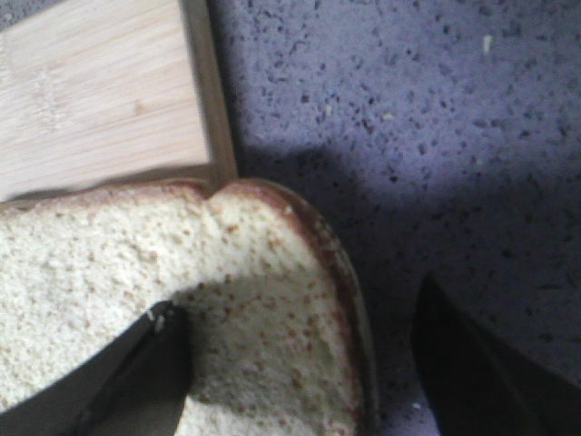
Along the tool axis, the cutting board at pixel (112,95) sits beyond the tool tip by 5.7 cm.
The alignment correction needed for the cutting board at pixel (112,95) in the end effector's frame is 6.2 cm to the left and 5.3 cm up.
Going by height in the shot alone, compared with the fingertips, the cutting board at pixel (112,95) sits higher.
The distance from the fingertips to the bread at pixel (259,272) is 1.8 cm.
